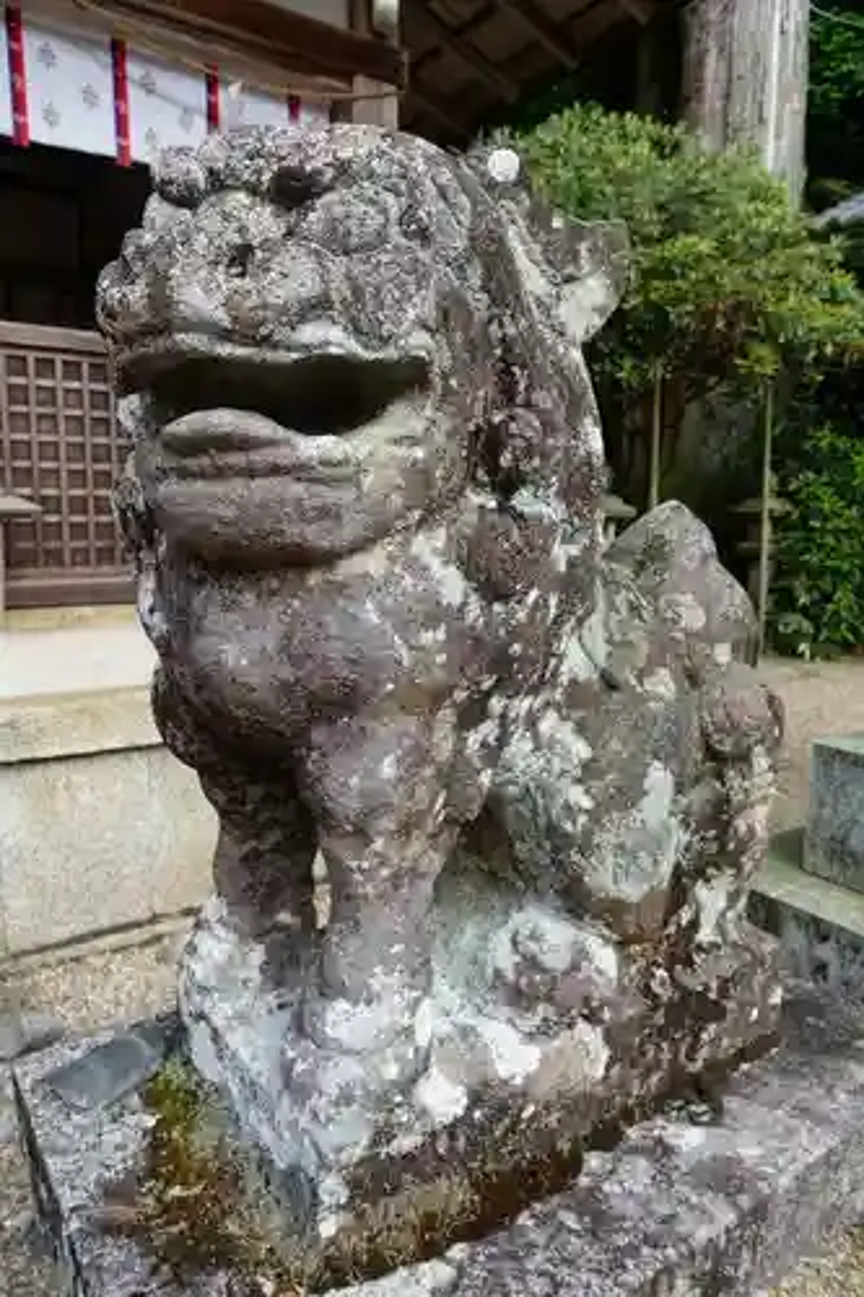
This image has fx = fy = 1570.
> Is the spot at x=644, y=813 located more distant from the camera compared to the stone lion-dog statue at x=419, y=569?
Yep
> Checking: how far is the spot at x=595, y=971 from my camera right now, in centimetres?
Close to 134 cm.
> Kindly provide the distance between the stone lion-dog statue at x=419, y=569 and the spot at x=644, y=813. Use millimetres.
About 337 mm, straight-line.
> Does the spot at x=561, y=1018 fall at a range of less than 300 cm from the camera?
Yep
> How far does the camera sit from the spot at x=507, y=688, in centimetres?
Around 128 cm.
